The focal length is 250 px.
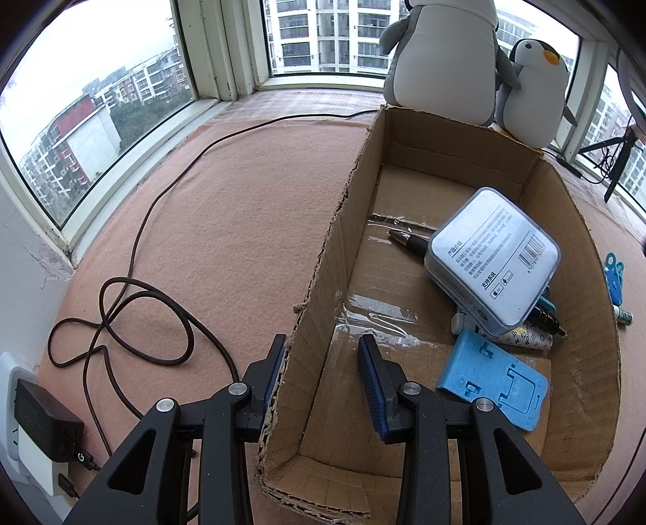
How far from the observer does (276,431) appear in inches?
2.58

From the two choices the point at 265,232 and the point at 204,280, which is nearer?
the point at 204,280

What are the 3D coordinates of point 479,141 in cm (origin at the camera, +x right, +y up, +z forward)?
(13.8, 12.0, 16.6)

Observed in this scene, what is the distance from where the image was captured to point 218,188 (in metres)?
0.217

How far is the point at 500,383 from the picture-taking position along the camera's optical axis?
0.330 feet

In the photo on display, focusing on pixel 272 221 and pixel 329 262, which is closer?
pixel 329 262

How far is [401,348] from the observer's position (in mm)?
129

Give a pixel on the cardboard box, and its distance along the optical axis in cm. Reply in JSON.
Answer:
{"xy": [323, 250], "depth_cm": 9.2}

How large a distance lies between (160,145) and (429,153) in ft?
1.208

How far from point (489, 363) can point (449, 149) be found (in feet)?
0.595

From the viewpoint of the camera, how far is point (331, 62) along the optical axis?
1.167 feet

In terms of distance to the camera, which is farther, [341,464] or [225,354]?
[225,354]

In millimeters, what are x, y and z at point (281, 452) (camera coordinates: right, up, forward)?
(-16, -64, 73)

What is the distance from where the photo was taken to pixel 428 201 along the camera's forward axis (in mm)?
188

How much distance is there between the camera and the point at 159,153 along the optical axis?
0.275 meters

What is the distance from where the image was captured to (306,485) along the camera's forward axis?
0.064m

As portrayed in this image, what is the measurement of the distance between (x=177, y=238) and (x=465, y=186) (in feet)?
0.880

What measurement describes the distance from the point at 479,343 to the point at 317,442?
0.099 metres
